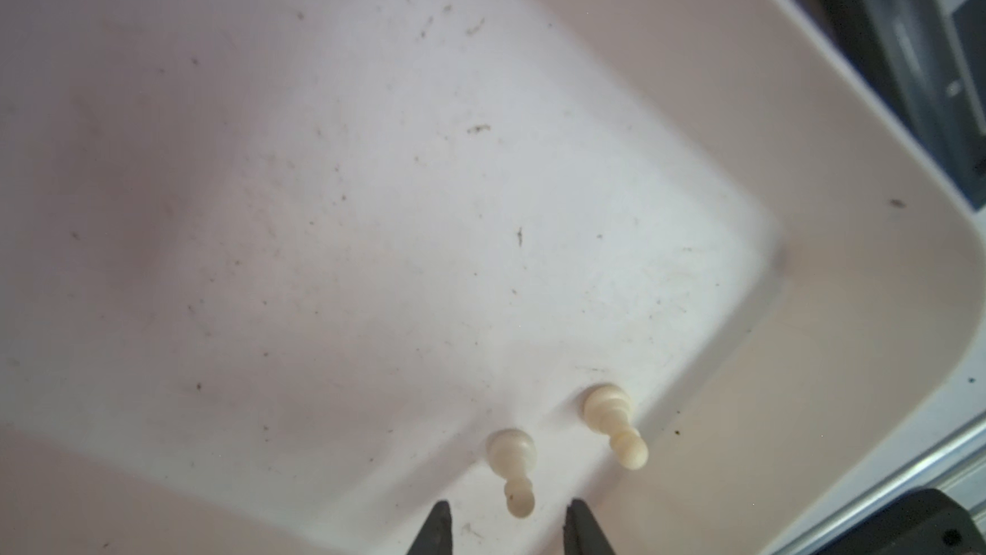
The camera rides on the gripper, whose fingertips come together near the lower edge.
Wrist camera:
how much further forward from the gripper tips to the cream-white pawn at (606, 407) 3.1 centimeters
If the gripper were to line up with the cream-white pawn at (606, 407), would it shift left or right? right
